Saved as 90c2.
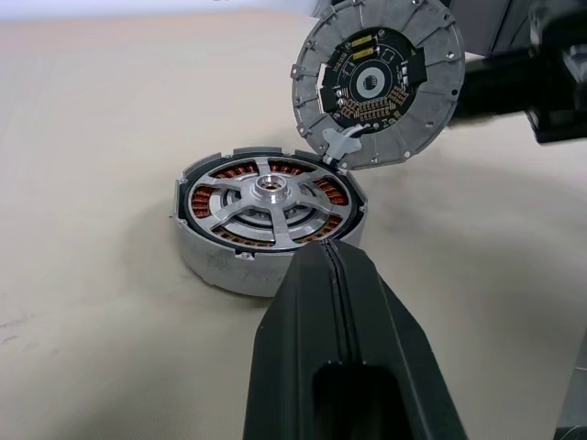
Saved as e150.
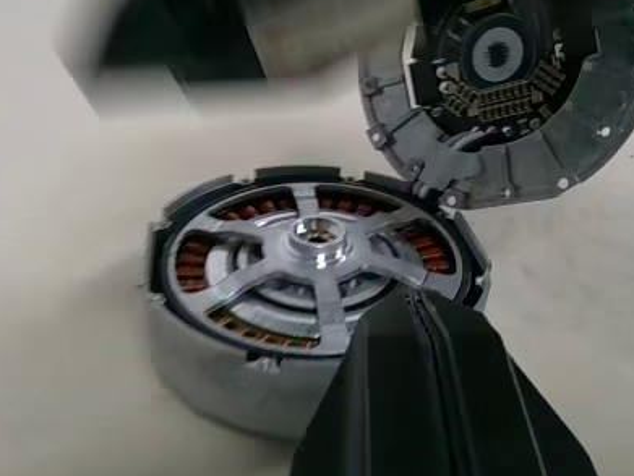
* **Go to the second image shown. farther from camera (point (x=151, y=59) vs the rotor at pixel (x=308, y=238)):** The rotor at pixel (x=308, y=238).
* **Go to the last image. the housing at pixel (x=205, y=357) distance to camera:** 145 millimetres.
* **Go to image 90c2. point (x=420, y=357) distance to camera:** 61 millimetres.
